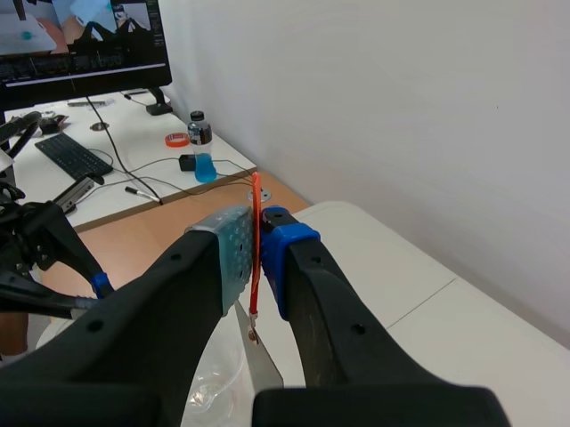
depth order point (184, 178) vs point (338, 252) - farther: point (184, 178)
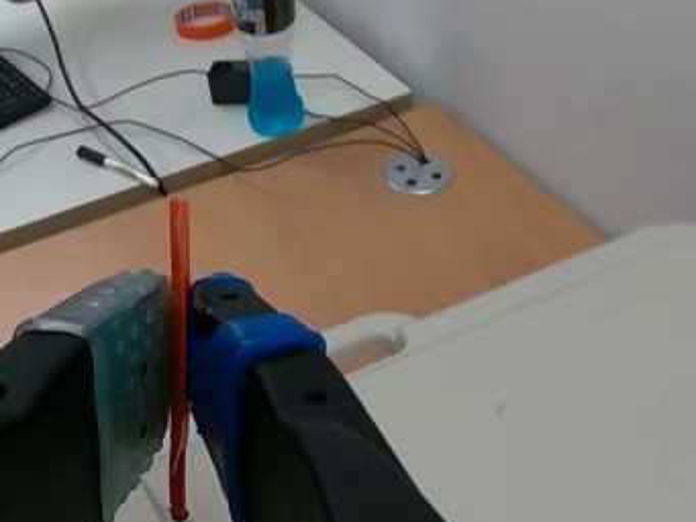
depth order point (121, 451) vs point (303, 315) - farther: point (303, 315)
